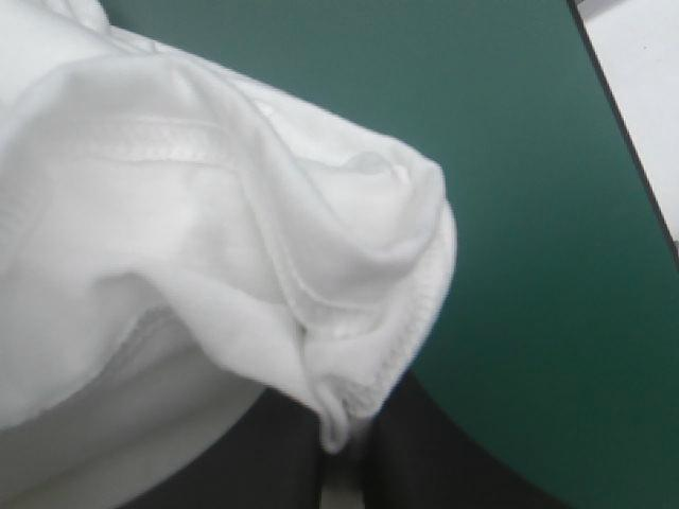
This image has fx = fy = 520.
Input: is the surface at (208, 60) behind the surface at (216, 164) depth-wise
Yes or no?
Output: yes
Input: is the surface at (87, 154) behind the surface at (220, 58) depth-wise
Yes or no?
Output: no
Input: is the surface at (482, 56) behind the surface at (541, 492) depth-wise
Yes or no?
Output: yes
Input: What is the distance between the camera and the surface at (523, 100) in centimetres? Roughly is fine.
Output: 16 cm
